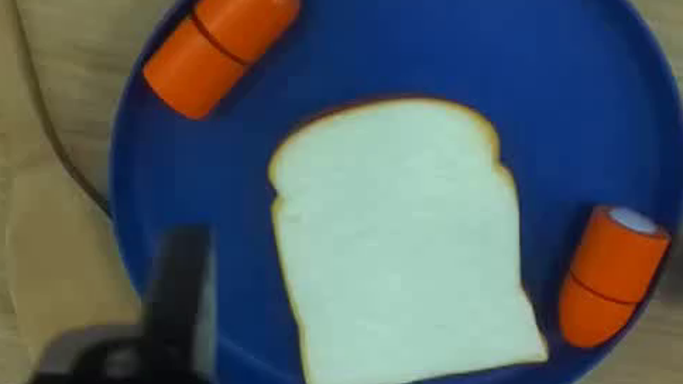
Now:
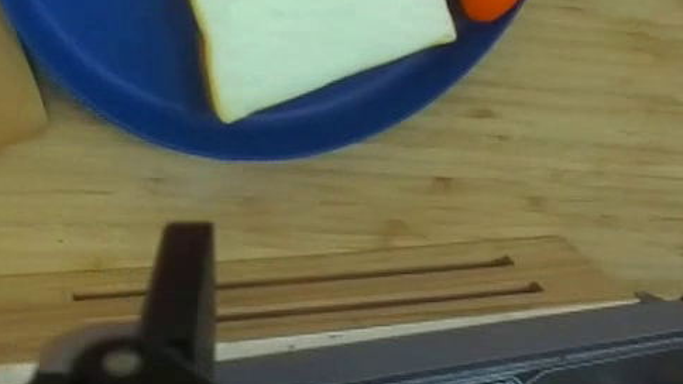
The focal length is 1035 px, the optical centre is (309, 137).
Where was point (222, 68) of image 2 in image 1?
[315, 354]
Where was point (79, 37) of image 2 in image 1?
hidden
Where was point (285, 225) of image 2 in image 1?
out of view
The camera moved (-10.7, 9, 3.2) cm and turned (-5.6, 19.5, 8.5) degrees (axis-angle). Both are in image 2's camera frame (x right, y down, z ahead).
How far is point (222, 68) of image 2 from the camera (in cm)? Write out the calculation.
Match in image 1: (315, 354)
Lens distortion: small
With the camera's turn undone = (315, 354) rotated by (5.6, -19.5, -8.5) degrees = (-20, 282)
Parallax in x = -20 - 222 = -242 px
Pixels from centre = -20 - 309 = -329 px
Depth = (focal length * move right - pixels from centre * move ahead) / parallax = (1035 * (-10.7) - (-329) * 3.2) / (-242) = (-11074.5 - (-1052.8)) / (-242) = -10021.7 / (-242) = 41.4 cm
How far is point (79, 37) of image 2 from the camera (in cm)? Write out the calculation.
Match in image 1: hidden, so can't triangulate
Estimated depth ~ 40.7 cm
